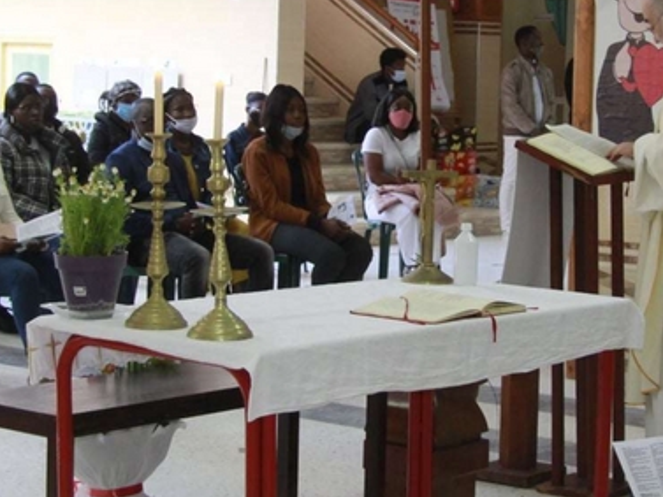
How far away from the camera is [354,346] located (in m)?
4.55

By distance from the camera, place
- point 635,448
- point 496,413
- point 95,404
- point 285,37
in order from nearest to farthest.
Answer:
1. point 635,448
2. point 95,404
3. point 496,413
4. point 285,37

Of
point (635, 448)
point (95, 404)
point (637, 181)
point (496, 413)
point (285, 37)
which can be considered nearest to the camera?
point (635, 448)

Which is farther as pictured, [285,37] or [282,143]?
[285,37]

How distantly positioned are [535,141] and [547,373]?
319cm

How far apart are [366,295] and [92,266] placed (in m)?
0.91

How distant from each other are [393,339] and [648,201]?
1419 millimetres

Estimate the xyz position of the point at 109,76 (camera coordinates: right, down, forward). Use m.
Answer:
(-2.19, -1.70, 17.07)

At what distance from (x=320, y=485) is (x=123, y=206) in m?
1.59

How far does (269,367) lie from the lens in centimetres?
427

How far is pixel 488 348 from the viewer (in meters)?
4.96

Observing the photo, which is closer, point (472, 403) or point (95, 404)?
point (95, 404)

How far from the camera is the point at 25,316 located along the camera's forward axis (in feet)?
24.8

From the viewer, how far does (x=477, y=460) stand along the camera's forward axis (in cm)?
600

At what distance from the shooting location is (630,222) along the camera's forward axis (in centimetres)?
807

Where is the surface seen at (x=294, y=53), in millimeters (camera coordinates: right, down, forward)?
(-335, -1772, 15667)

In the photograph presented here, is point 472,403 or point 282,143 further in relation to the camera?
point 282,143

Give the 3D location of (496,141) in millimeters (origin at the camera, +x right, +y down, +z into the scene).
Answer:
(1773, -1150, 18497)

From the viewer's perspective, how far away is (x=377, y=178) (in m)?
10.5

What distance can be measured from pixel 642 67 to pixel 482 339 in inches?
123

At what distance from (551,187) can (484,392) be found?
2190mm

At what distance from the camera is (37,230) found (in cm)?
660

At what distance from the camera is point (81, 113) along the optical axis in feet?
56.0
